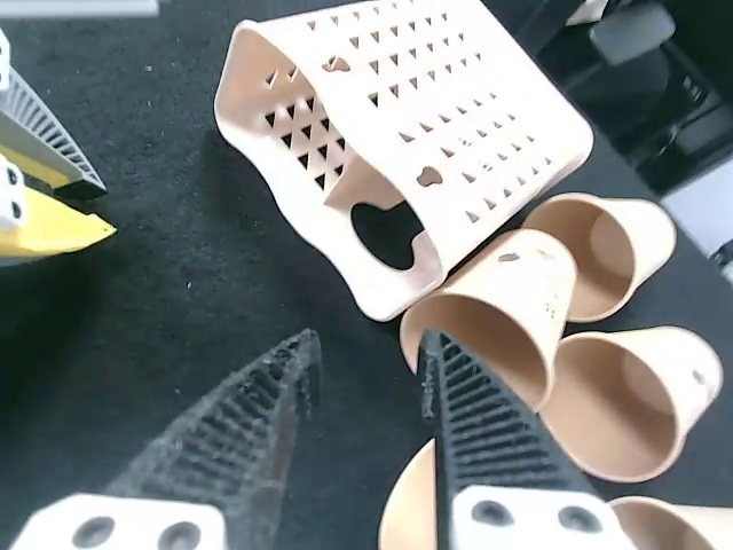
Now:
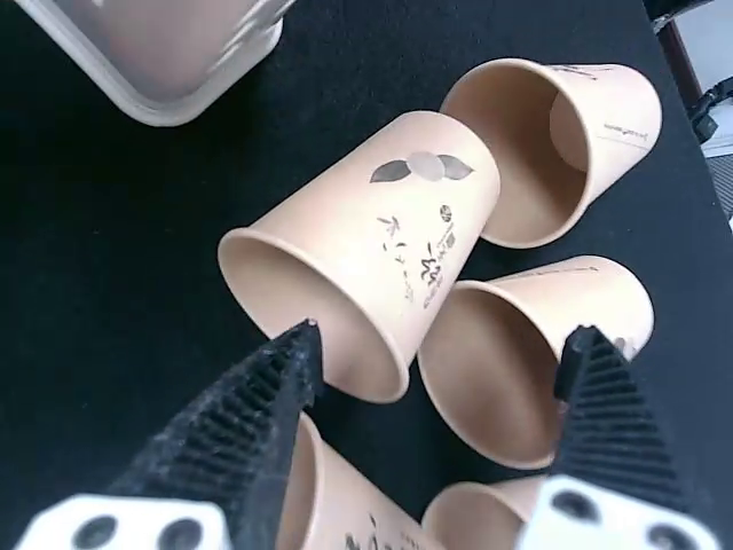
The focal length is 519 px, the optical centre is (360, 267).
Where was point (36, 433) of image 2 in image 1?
[307, 452]
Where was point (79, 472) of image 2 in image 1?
[336, 484]
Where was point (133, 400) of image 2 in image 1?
[363, 430]
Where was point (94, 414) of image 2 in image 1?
[341, 439]
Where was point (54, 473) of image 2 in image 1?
[321, 483]
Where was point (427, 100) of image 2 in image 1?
[510, 225]
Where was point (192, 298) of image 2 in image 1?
[389, 358]
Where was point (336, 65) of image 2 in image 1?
hidden
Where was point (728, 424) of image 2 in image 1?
out of view
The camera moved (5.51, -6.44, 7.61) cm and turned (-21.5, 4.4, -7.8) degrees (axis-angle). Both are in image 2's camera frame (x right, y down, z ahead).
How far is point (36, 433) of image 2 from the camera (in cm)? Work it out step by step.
In image 1: (307, 452)
Lens distortion: small
Corrected for the turn = (307, 452) rotated by (21.5, -4.4, 7.8) degrees = (259, 240)
Disparity in x = 259 − 36 = 223 px
Pixels from centre = 259 − 360 = -101 px
Depth = (focal length × move right − pixels from centre × move ahead) / disparity = (519 × 5.51 − (-101) × 7.61) / 223 = (2859.69 − (-768.61)) / 223 = 3628.3 / 223 = 16.3 cm
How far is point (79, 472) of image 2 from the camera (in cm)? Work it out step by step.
In image 1: (336, 484)
Lens distortion: small
Corrected for the turn = (336, 484) rotated by (21.5, -4.4, 7.8) degrees = (284, 272)
Disparity in x = 284 − 79 = 205 px
Pixels from centre = 284 − 360 = -76 px
Depth = (focal length × move right − pixels from centre × move ahead) / disparity = (519 × 5.51 − (-76) × 7.61) / 205 = (2859.69 − (-578.36)) / 205 = 3438.05 / 205 = 16.8 cm
